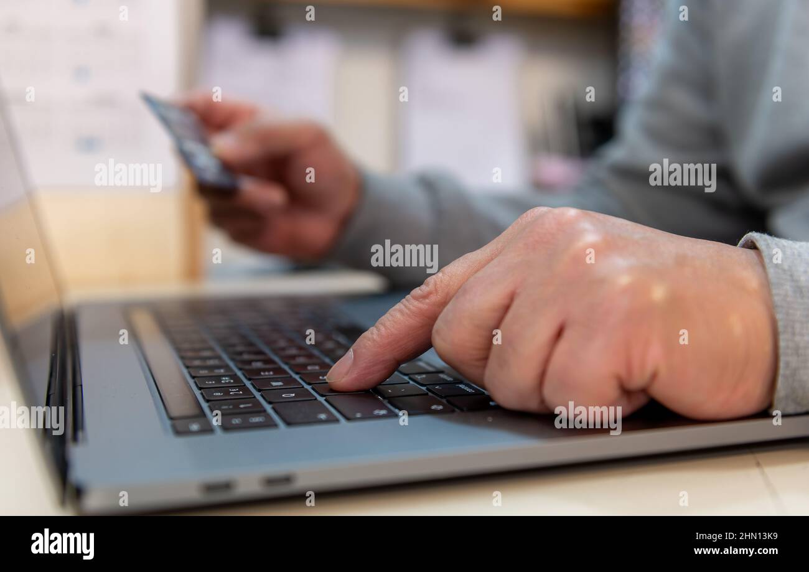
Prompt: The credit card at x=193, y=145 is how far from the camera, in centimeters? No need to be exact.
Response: 65 cm

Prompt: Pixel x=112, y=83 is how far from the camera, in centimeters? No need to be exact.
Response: 82 cm

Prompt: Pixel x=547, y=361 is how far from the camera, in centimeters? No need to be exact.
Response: 40 cm

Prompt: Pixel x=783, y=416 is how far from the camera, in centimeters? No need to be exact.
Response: 41 cm

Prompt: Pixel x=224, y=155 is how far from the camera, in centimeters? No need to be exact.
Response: 69 cm

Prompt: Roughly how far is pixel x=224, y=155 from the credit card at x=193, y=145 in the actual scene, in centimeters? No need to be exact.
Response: 4 cm

